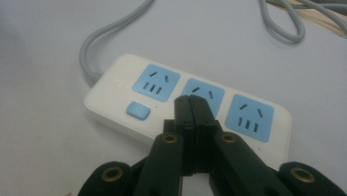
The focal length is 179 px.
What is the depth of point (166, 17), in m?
0.260
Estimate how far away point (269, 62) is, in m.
0.215
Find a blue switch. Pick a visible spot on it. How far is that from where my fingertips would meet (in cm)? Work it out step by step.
Where the fingertips would meet: at (187, 108), depth ≈ 11.2 cm
Blue switch: at (138, 110), depth ≈ 14.4 cm
Forward = object depth − fingertip depth = 14.4 − 11.2 = 3.2 cm
Right of the fingertips ≈ -3.7 cm
Down from the fingertips ≈ 0.4 cm
Straight-line distance = √(forward² + right² + down²) = √(3.2² + (-3.7)² + 0.4²) = 4.9 cm
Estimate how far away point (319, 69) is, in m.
0.209
